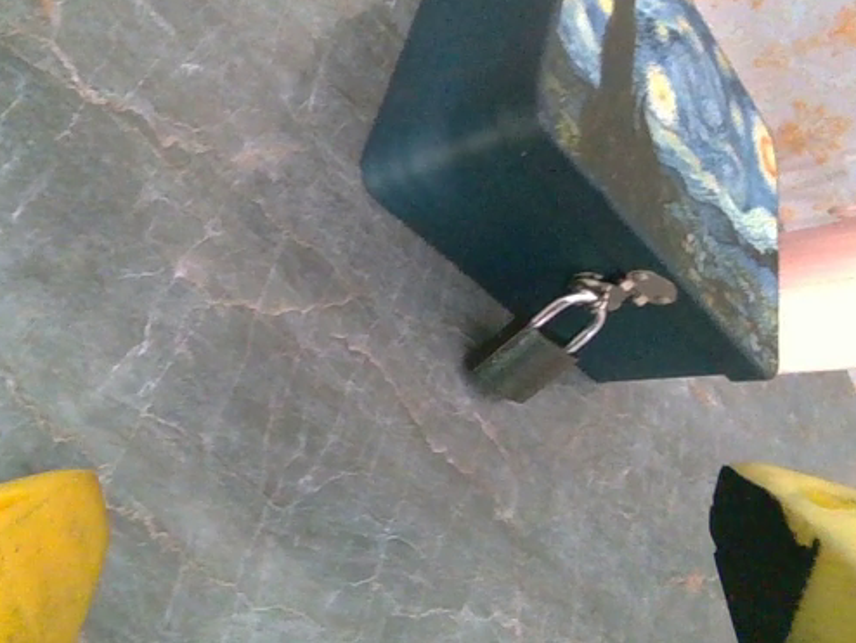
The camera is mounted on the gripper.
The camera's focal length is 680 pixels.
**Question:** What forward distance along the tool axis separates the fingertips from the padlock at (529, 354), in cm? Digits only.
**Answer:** 13.2

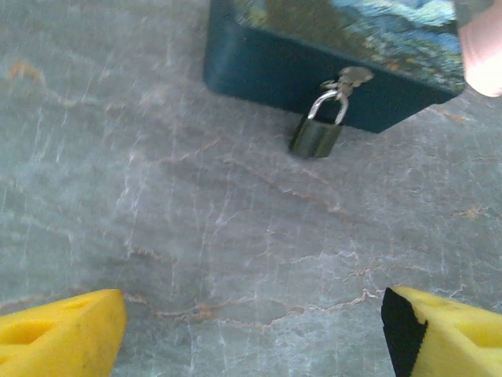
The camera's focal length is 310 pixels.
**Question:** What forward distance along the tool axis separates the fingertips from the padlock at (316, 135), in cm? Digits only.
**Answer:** 14.7

